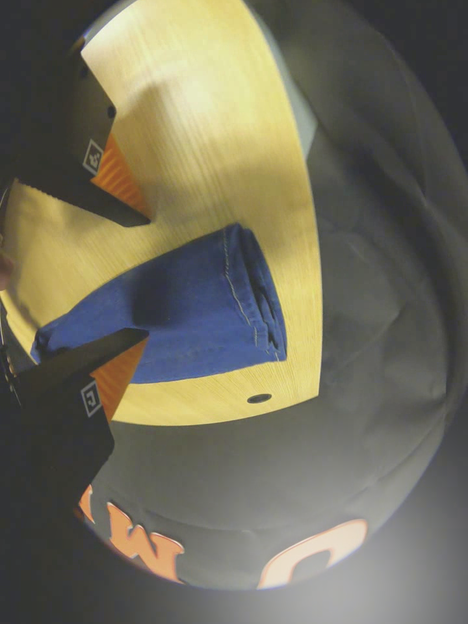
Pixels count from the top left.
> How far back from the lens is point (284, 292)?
20.2cm
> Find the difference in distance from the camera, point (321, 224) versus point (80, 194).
45.1cm
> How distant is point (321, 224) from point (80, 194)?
61.7cm
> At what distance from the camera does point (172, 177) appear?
10.9cm
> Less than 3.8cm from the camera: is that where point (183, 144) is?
no
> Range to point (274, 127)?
9.2cm
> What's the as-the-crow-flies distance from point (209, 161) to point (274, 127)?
5.6cm
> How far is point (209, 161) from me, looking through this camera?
10.6cm
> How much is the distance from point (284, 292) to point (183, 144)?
16.6cm
